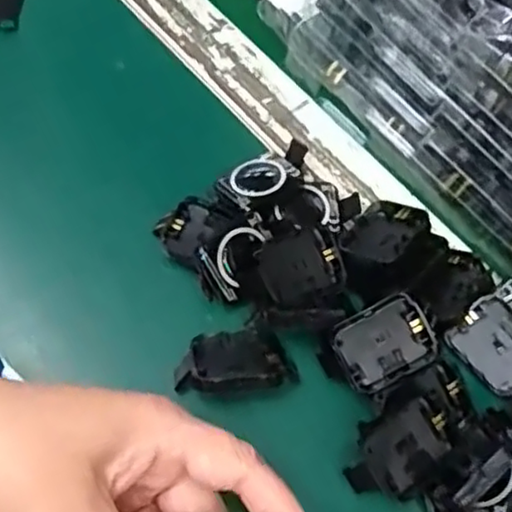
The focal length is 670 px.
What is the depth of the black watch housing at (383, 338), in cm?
29.5
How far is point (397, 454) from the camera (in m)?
0.277
